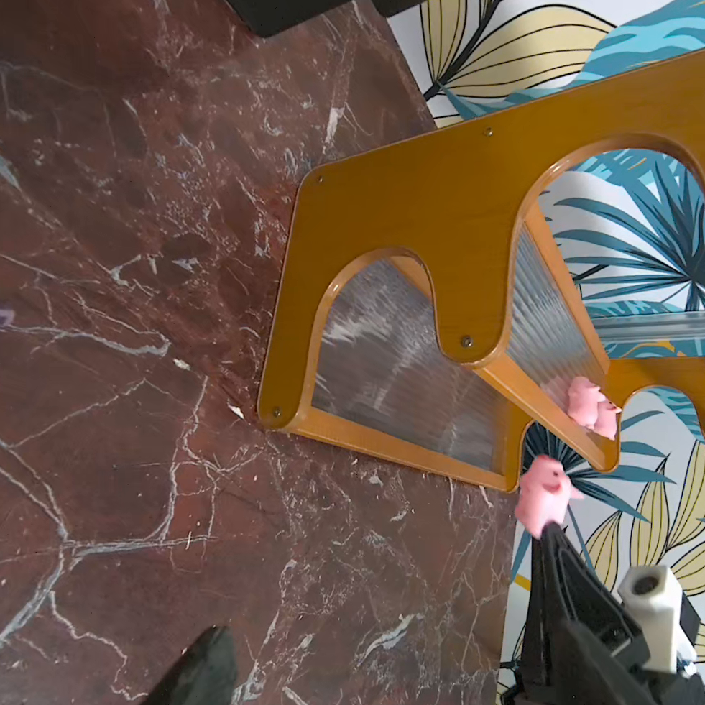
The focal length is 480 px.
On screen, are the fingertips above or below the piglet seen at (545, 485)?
below
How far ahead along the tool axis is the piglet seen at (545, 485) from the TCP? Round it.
~18 centimetres
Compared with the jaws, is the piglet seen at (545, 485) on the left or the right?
right
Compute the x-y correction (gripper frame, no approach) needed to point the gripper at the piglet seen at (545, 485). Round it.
10 centimetres to the right, 11 centimetres down
